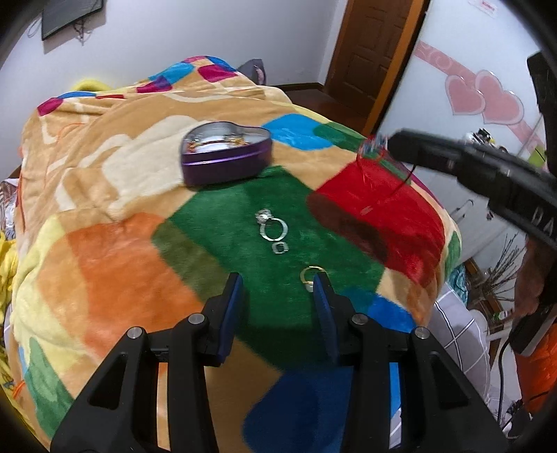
Depth estimate for the spot at pixel column 187, row 97, please.
A: 0.67m
B: 0.31m
=> B
What's the camera's distance to the purple heart-shaped tin seen at column 226, row 153?
A: 0.32m
B: 0.18m
=> B
How far from the camera would you say the patchwork blanket seen at column 104, row 244 is?
A: 0.07m
B: 0.13m
=> B
From the camera's point of view, is the brown door seen at column 369, row 52 or the stone seen at column 273, row 227 farther away?
A: the brown door
B: the stone
=> A
Judging by depth only, is the spot at pixel column 252, row 53 nearer to the viewer than the spot at pixel column 128, row 319?
A: No
B: Yes
=> A
Give me the range from the camera to the spot at pixel column 359, row 275.
A: 0.09m
B: 0.16m
=> B
Of the spot at pixel column 367, row 59 and the spot at pixel column 130, row 209, which has the smaller depth?
A: the spot at pixel column 367, row 59
B: the spot at pixel column 130, row 209
=> B
Using depth, how far is the purple heart-shaped tin seen at column 226, row 153 from the spot at pixel column 128, row 319?
A: 0.25m
B: 0.16m
=> B
